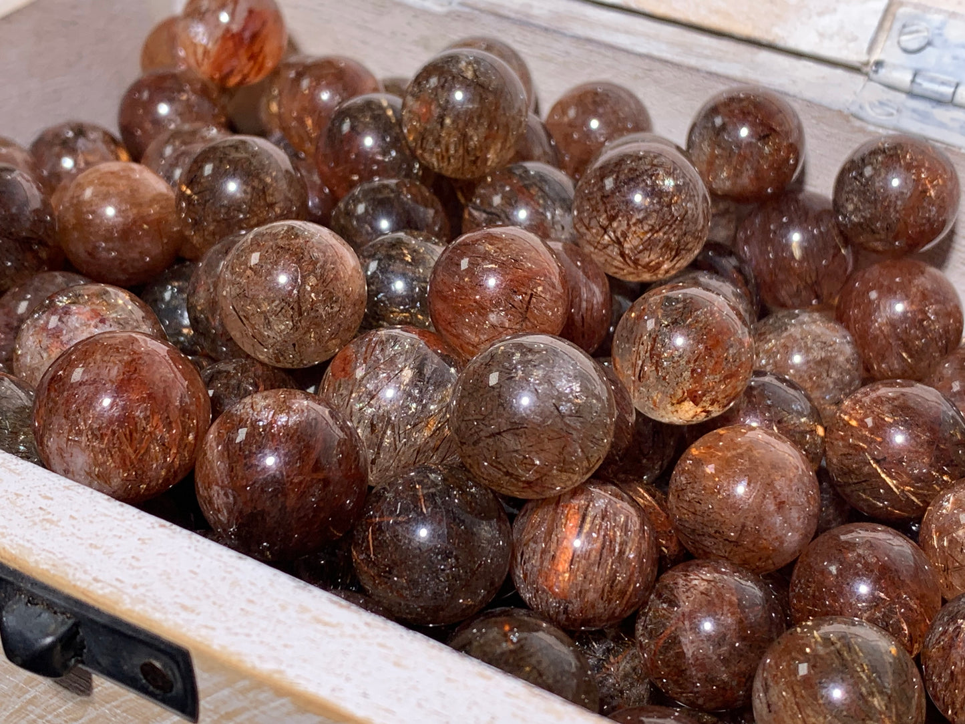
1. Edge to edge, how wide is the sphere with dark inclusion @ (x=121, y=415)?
~2.0 cm
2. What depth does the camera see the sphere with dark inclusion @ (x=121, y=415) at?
~16.5 cm
